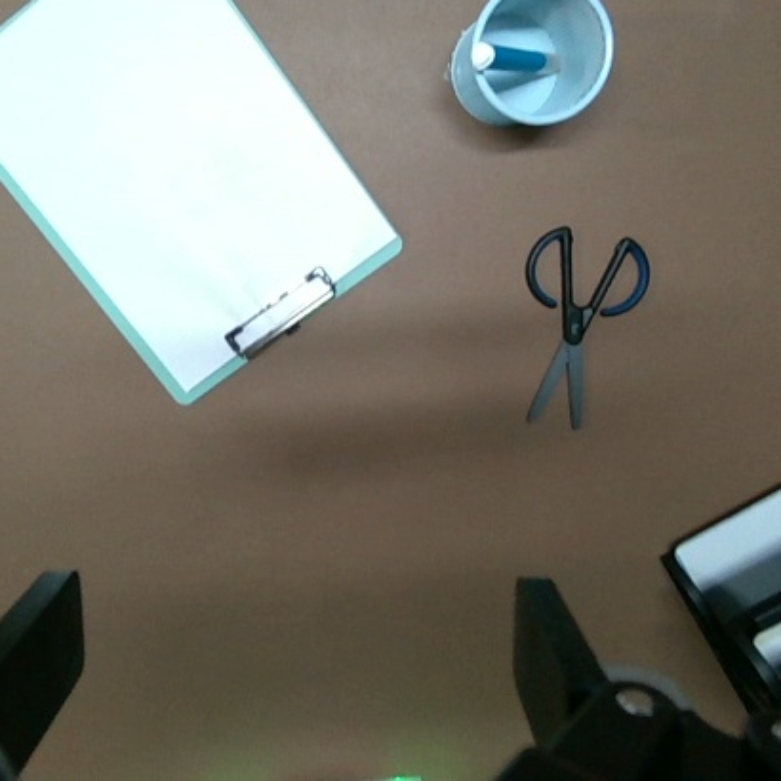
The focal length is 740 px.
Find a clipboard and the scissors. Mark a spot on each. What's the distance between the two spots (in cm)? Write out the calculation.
Clipboard: at (126, 103), depth: about 55.3 cm
Scissors: at (574, 315), depth: about 58.6 cm
Offset across the image: about 38.1 cm
Depth offset = 58.6 - 55.3 = 3.3 cm
Straight-line distance = sqrt(offset across the image^2 + depth offset^2) = sqrt(38.1^2 + 3.3^2) = 38.2 cm
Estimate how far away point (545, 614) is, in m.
0.129
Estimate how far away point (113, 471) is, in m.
0.607
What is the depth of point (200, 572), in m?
0.624
